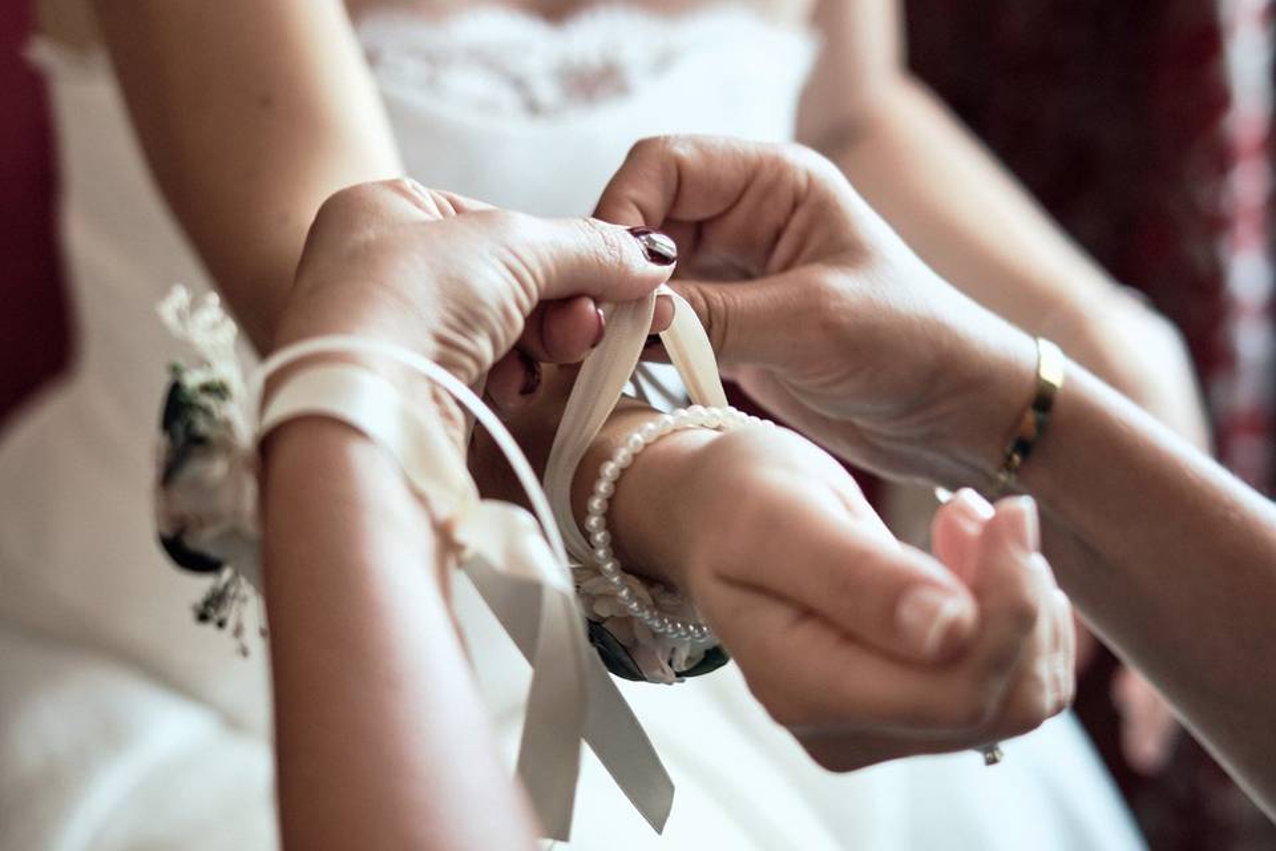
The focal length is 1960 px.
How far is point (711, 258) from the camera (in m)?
0.669
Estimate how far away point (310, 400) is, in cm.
49.0
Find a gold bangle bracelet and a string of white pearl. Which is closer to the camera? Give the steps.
Gold bangle bracelet: pixel (1034, 412), depth ≈ 66.9 cm
String of white pearl: pixel (609, 489), depth ≈ 55.6 cm
Depths: 55.6 < 66.9
Answer: string of white pearl
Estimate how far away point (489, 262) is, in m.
0.519
